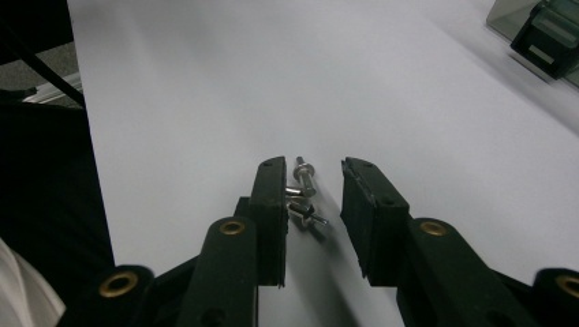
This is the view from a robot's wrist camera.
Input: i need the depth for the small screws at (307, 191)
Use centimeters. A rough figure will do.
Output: Looks like 12 cm.
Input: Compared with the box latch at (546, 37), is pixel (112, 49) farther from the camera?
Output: yes
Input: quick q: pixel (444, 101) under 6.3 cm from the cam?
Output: no
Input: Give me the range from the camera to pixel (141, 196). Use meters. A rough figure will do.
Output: About 0.13 m.
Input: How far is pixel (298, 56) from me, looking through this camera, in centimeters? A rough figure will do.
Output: The depth is 16 cm.
